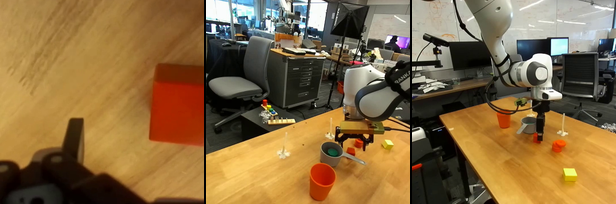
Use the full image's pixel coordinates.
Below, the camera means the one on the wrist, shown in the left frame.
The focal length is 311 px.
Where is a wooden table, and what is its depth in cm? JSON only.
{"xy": [1, 46], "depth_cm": 19.2}
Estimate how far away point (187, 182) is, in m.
0.198
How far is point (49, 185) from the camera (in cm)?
10.9
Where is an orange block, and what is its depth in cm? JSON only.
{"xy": [181, 110], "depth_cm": 14.7}
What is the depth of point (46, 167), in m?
0.111
